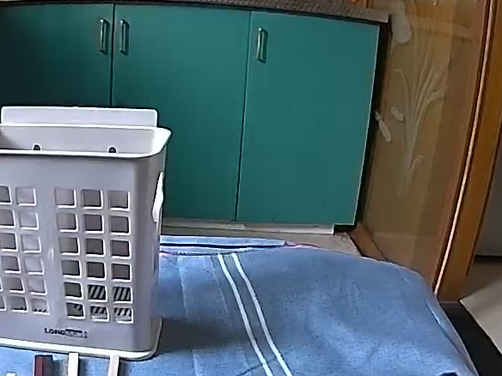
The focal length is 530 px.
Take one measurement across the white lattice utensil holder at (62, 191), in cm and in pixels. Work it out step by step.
True size ≈ 18.3 cm
Edges: (48, 349), (60, 108)
Size in pixels = √((60 - 48)² + (349 - 108)²) = 241 px
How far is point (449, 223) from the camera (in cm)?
117.1
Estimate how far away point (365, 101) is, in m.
1.661
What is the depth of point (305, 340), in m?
0.414
